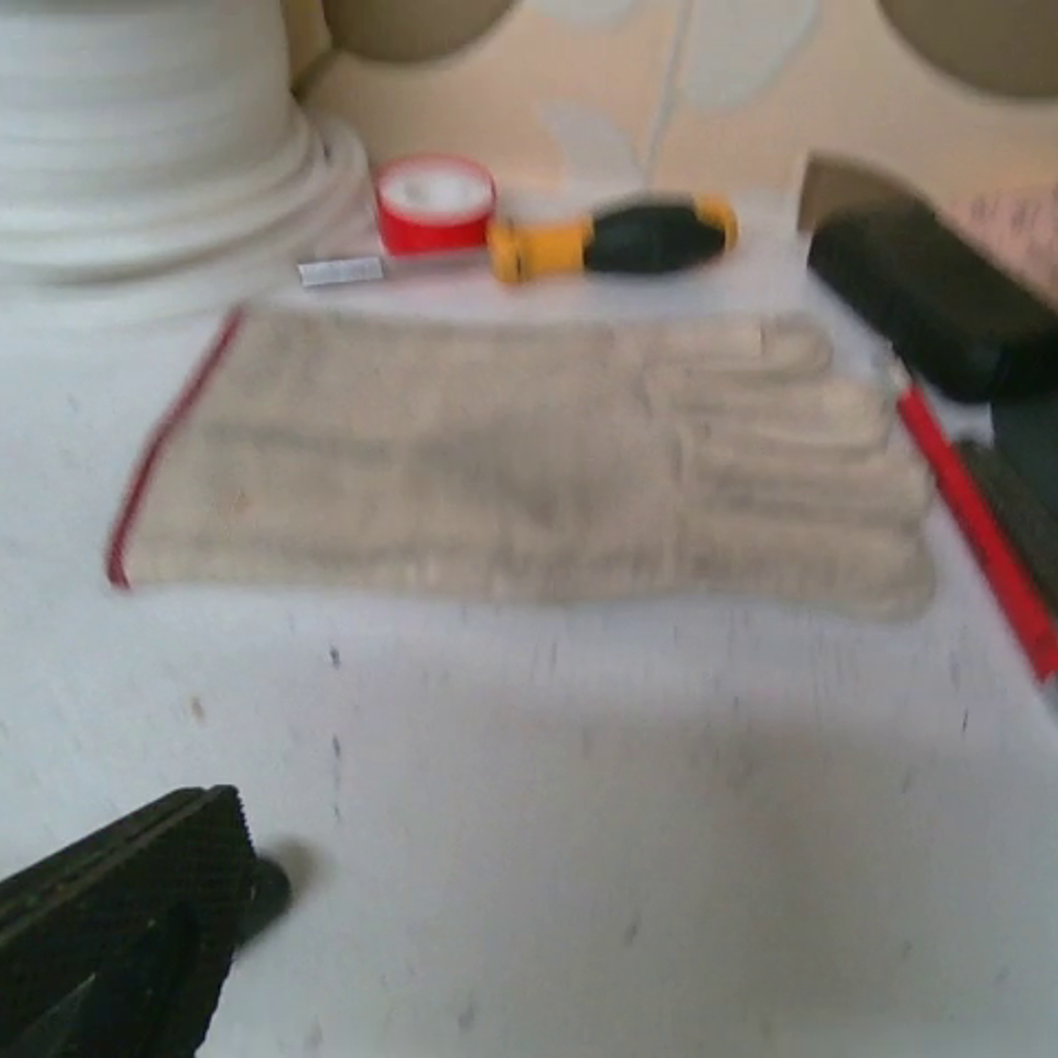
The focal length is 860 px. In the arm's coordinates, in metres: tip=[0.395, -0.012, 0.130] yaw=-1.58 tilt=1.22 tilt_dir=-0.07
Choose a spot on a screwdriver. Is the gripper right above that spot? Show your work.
Screwdriver: pixel (638, 236)
Where the gripper would land: (563, 1051)
Gap right in the image ≈ 0.008 m
Gap up in the image ≈ 0.291 m
Image right, in the arm's axes = (cos(yaw), sin(yaw)) = (cos(-1.58), sin(-1.58)) = (-0.009, -1.000)
Image up, in the arm's axes = (-sin(yaw), cos(yaw)) = (1.000, -0.009)
Move = gap right · image right + gap up · image up = 0.008 · (-0.009, -1.000) + 0.291 · (1.000, -0.009) = (0.291, -0.011) m
Target = tip + move = (0.395, -0.012) + (0.291, -0.011) = (0.686, -0.023) m
Distance to move = √(0.291² + (-0.011)²) = 0.291 m
Lined up (within 0.02 m)? 0.291 ≥ 0.02, so no
